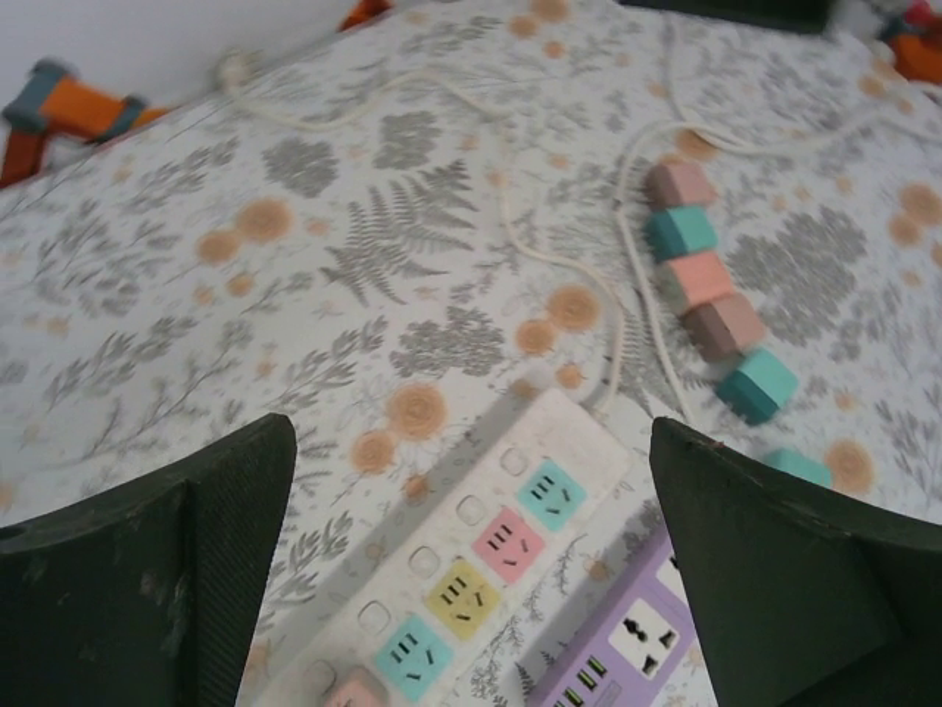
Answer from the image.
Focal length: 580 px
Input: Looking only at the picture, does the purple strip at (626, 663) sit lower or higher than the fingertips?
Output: lower
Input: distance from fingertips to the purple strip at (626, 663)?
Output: 26.7 centimeters
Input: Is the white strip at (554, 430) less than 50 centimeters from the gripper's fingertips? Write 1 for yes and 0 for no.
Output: 1
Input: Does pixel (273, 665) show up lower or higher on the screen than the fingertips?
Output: lower
